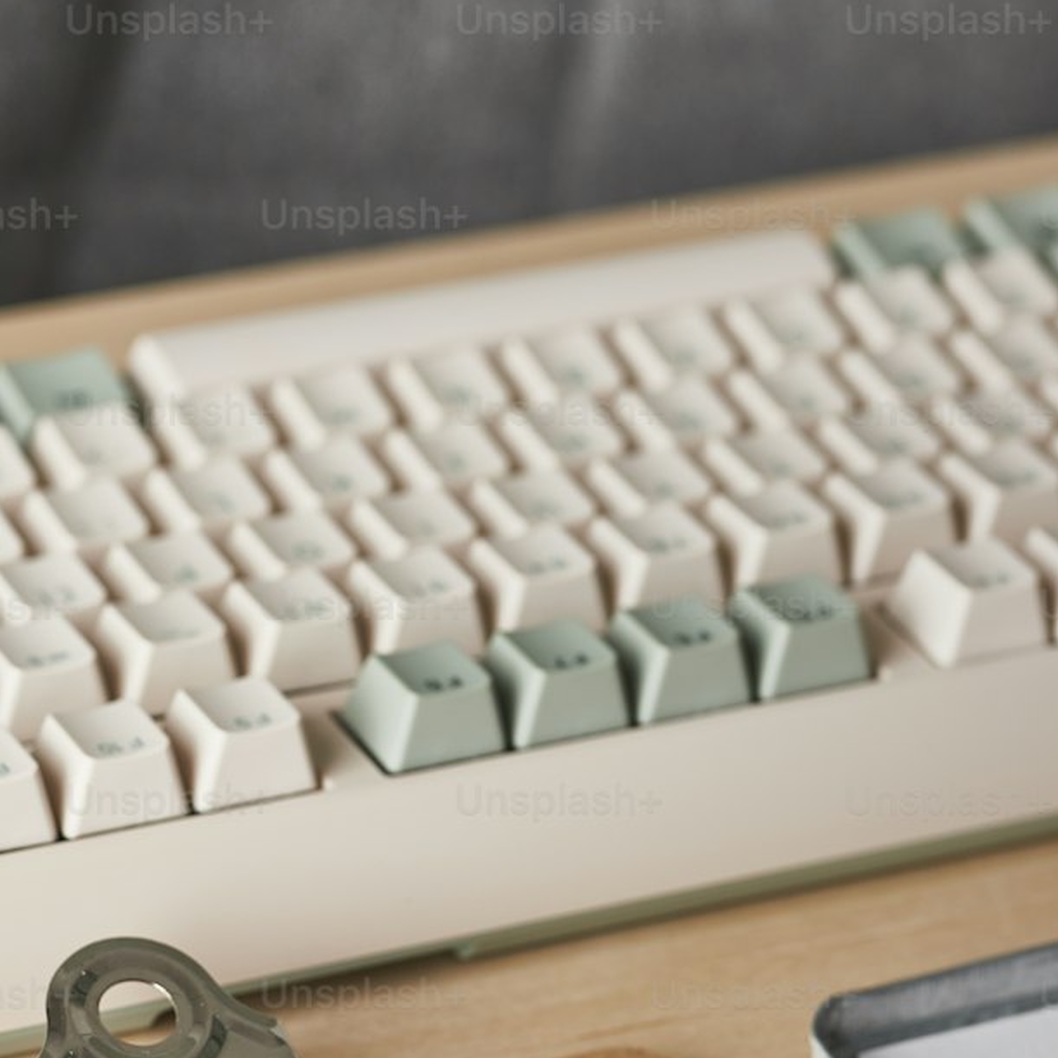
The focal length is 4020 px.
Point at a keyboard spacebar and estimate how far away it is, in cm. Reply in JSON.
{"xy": [473, 312], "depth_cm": 62.8}
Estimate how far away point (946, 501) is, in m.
0.583
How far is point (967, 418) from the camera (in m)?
0.607
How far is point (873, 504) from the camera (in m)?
0.579
